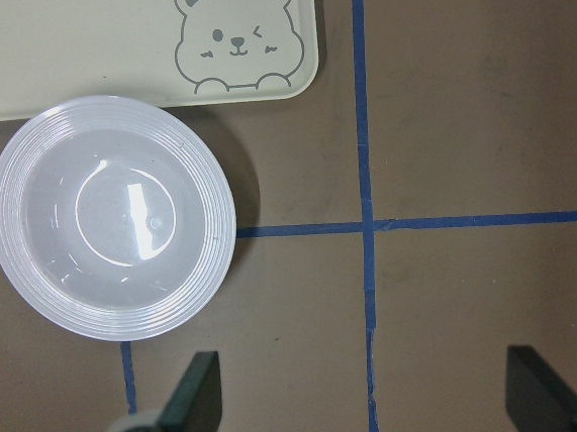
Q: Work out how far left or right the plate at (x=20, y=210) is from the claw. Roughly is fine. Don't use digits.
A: Left by twenty-nine centimetres
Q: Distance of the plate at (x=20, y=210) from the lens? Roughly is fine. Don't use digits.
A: Forty-two centimetres
